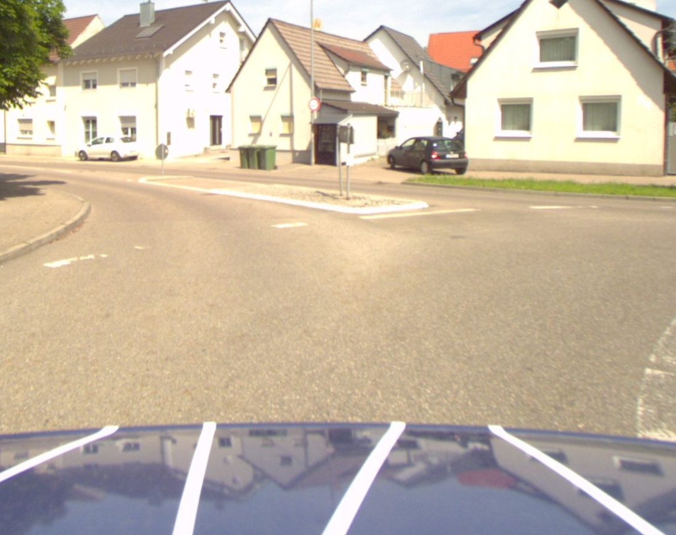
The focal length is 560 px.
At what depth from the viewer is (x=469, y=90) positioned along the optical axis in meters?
22.7

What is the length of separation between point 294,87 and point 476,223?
1684 cm

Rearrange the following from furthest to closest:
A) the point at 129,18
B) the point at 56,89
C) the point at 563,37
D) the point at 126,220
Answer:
1. the point at 129,18
2. the point at 56,89
3. the point at 563,37
4. the point at 126,220

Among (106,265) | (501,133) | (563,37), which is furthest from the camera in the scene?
(501,133)

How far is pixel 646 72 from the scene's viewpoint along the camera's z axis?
20.4 metres

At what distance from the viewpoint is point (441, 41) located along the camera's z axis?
58722 mm

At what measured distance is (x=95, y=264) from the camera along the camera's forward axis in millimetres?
7031

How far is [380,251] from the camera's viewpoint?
8.66m

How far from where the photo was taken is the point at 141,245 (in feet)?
27.3

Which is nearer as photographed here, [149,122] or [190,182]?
[190,182]

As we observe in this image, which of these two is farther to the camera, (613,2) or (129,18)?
(129,18)

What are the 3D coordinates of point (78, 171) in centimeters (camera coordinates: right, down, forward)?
(-1151, -400, 2279)

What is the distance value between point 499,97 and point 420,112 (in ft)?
33.8

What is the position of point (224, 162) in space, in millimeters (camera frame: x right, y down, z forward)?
(-5938, -5272, 28086)

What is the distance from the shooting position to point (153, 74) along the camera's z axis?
93.8ft

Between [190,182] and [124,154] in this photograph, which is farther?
[124,154]

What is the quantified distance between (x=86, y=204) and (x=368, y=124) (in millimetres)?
17357

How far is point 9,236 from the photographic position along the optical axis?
7764mm

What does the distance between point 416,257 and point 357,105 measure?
21.0m

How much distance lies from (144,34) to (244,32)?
23.9 feet

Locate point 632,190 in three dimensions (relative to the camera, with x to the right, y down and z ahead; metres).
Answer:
(7.54, -2.22, 16.91)

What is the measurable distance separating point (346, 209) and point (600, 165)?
42.8ft

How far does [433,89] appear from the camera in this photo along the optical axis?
1380 inches
